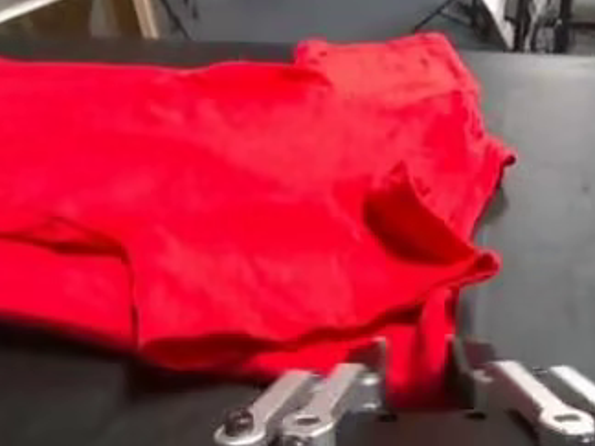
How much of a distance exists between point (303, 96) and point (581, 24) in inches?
126.31

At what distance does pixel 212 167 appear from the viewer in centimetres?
34.8

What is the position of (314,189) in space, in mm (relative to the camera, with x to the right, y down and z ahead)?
(10, -17, 318)

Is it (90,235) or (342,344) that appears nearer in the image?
(342,344)

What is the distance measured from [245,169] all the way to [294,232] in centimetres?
6.8

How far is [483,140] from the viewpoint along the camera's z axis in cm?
35.9

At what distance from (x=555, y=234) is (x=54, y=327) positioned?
24.4 cm

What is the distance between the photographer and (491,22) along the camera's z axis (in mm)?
3200

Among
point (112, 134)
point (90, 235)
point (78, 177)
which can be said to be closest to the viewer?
point (90, 235)

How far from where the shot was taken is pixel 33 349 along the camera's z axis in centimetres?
27.9

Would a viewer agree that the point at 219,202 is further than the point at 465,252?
Yes

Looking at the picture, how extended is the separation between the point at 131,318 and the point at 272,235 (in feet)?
0.235

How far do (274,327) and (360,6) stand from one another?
385.4 cm

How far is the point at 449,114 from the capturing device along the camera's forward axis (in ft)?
1.244

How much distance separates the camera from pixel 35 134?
40.4 cm

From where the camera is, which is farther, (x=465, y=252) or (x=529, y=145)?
(x=529, y=145)

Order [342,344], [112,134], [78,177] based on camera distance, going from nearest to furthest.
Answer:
[342,344] < [78,177] < [112,134]

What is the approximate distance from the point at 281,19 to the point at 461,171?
355.4cm

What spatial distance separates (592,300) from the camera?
0.263 m

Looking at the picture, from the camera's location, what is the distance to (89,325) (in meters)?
0.264

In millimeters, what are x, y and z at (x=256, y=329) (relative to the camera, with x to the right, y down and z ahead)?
(-16, 45, 262)

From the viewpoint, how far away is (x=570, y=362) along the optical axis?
9.26 inches

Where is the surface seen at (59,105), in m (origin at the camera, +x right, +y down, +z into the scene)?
(-0.161, -0.081, 0.442)
